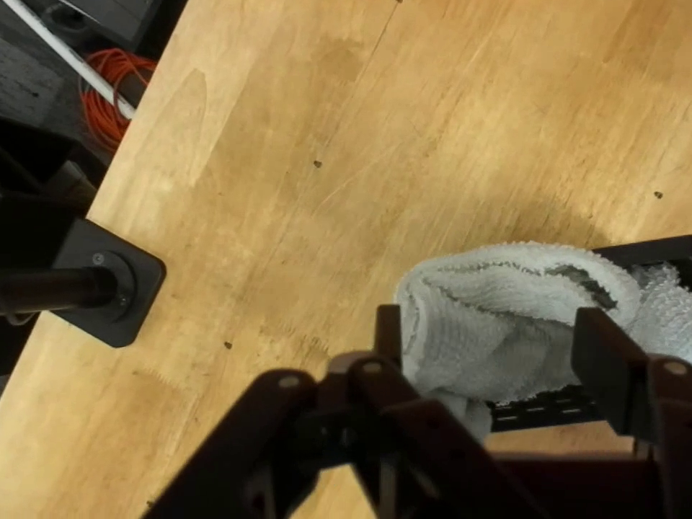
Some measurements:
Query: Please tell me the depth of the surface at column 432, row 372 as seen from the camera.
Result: 21.1 centimeters
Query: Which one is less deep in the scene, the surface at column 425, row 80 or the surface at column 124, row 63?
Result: the surface at column 425, row 80
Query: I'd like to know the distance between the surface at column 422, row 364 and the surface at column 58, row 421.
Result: 36.1 centimeters
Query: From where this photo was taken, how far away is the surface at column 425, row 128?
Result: 38.5 centimeters
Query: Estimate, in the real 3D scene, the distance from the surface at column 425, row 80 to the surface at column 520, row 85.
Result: 6.8 centimeters
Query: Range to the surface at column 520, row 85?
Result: 37.1 centimeters
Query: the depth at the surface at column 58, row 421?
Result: 44.5 centimeters
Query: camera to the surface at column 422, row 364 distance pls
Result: 20.8 centimeters
